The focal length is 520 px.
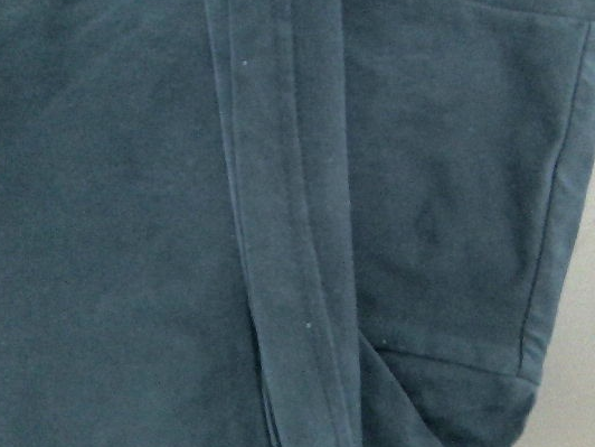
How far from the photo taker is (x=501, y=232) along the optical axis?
18.1 centimetres

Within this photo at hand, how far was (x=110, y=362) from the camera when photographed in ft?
0.54

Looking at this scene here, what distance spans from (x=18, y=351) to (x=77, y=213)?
0.05 m

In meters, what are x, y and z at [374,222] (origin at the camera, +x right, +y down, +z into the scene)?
(0.026, 0.000, 0.176)

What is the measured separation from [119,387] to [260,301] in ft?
0.17

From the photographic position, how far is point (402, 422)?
165 millimetres

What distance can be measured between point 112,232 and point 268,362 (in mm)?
69

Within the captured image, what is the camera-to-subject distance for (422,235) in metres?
0.18

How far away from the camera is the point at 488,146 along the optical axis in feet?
0.60

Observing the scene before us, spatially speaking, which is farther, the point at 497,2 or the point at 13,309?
the point at 497,2

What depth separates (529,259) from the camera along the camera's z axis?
0.18 metres

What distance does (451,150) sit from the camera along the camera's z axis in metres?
0.18

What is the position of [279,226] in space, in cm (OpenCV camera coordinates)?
(-0.6, 0.1, 17.0)

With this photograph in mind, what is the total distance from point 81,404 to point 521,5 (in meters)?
0.20

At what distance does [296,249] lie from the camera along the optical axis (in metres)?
0.17

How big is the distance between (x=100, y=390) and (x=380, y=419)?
0.293 ft

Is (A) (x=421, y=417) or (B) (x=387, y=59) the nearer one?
(A) (x=421, y=417)

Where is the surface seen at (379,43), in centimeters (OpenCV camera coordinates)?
(3.0, -6.6, 19.0)

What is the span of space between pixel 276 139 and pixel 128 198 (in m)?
0.06

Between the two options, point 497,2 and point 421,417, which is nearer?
point 421,417

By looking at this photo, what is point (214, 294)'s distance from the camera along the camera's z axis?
16.9 centimetres
